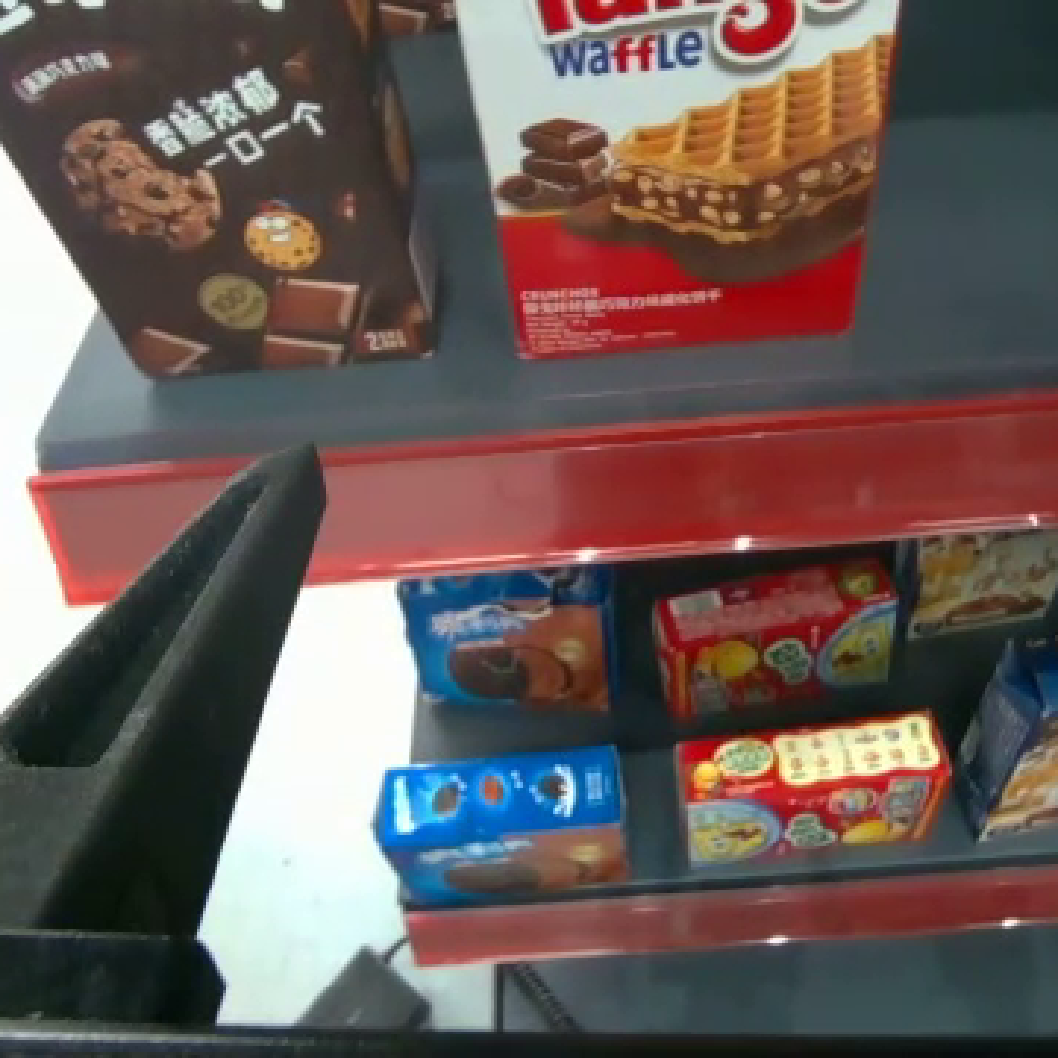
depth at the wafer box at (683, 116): 222 mm
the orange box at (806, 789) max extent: 147 mm
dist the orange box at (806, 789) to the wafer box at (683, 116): 390 mm
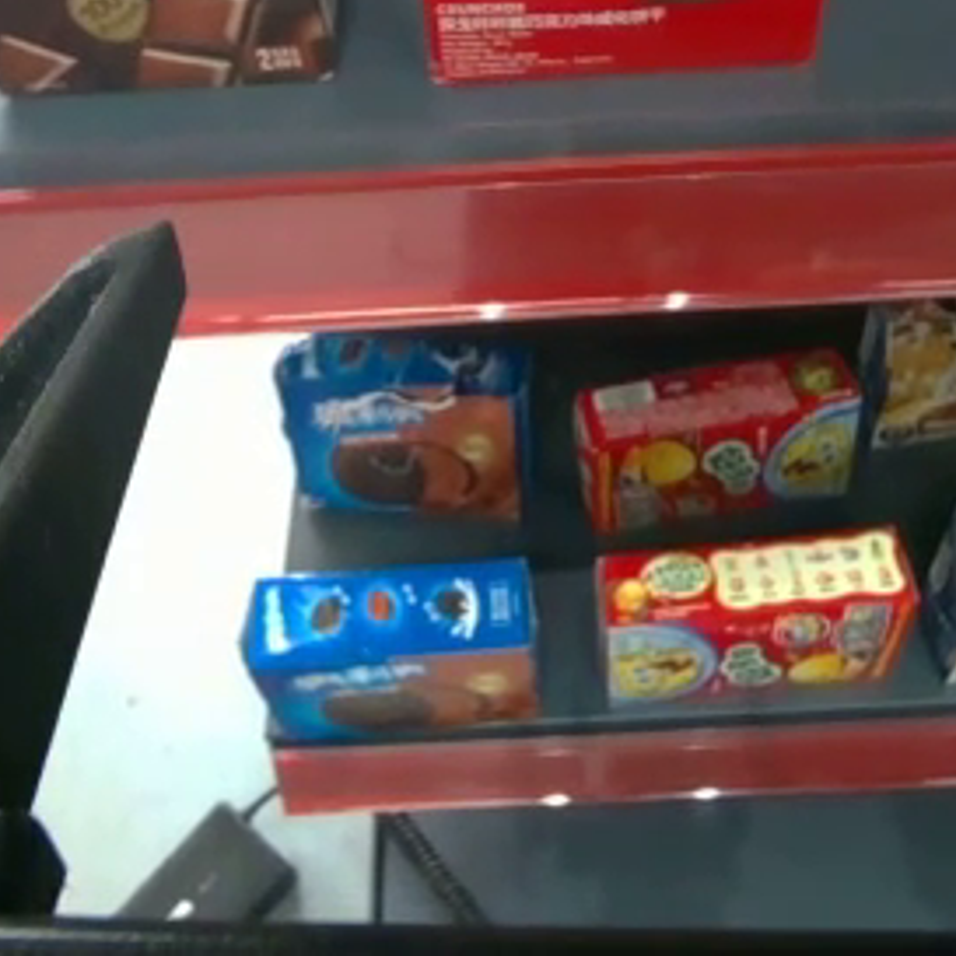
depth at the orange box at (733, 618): 535 mm
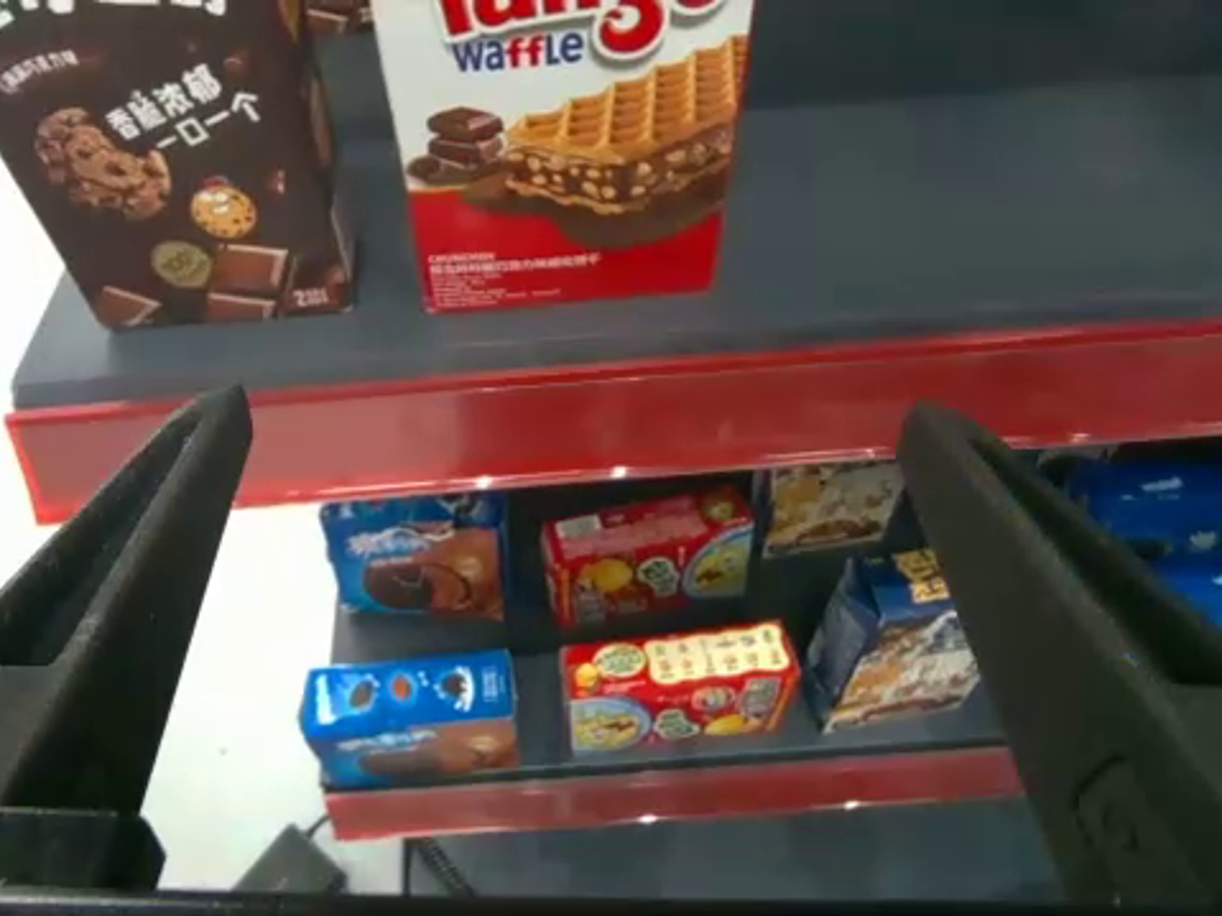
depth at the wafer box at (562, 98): 223 mm
